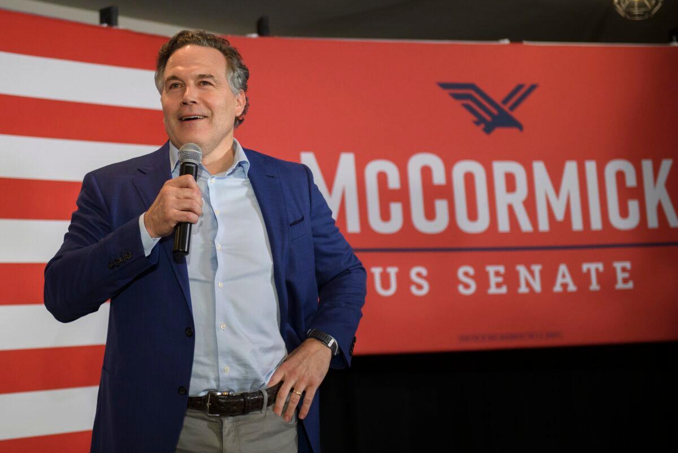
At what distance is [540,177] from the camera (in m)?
2.98

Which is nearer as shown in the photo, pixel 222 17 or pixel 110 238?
pixel 110 238

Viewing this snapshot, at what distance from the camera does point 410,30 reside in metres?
4.55

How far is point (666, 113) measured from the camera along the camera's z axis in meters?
3.11

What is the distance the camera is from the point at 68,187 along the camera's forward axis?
2.53m

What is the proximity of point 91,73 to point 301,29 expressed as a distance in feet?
6.86

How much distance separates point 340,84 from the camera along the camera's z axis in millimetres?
2883

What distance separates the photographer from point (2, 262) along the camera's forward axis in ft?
7.84

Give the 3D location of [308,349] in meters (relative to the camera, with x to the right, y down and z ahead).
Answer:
(-0.07, 0.27, 1.36)

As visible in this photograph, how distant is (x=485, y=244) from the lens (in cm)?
290

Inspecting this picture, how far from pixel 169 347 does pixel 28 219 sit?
144 cm

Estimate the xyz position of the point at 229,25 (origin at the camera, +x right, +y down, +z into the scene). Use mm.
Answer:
(-744, -1371, 4273)

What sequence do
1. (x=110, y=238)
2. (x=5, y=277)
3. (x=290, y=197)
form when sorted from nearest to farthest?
(x=110, y=238), (x=290, y=197), (x=5, y=277)

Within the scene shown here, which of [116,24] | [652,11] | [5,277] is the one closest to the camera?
[5,277]

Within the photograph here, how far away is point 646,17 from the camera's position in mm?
3471

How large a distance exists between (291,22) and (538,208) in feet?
7.43

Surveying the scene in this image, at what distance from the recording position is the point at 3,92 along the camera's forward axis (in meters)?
2.44

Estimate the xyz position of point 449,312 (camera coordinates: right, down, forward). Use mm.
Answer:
(500, 387, 2840)

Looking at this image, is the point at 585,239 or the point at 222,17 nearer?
the point at 585,239

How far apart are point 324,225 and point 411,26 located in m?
3.23

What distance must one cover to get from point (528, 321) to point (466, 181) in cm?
71

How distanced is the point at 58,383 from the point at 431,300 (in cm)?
158
